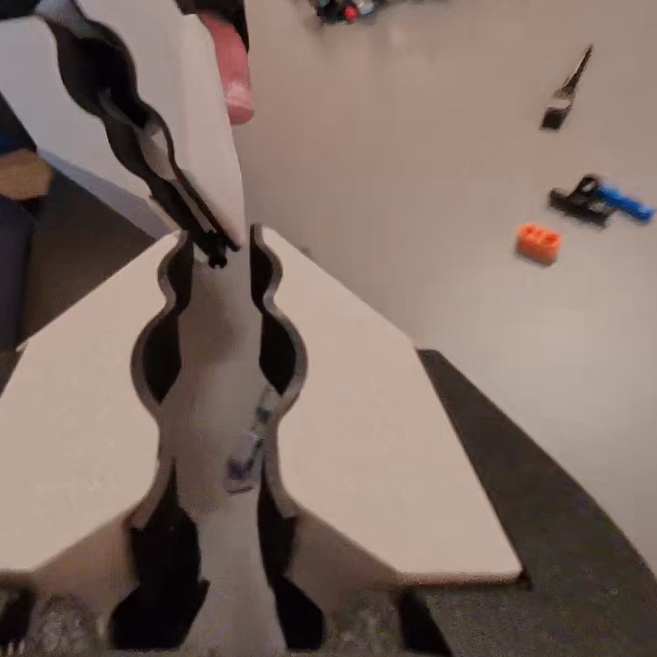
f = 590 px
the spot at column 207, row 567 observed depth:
7.8 inches
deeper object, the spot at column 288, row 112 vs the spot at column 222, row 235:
the spot at column 288, row 112
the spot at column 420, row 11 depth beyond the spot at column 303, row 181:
2.5 inches
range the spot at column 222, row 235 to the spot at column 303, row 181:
5.5 inches
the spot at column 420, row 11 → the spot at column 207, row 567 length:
12.8 inches
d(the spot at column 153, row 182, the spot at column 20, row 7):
3.1 inches
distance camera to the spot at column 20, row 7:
6.5 inches
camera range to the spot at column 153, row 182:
6.1 inches
